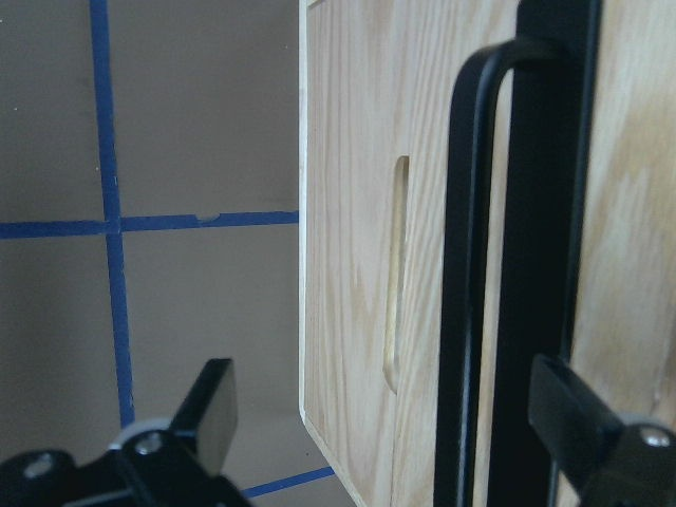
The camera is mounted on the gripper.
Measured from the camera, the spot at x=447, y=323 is 14.4 cm away.
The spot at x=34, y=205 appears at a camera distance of 29.4 cm.
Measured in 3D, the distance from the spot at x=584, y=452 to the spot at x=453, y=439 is 4.7 cm.
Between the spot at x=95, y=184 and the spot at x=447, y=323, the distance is 25.2 cm.
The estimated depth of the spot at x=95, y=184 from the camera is 30.5 cm.
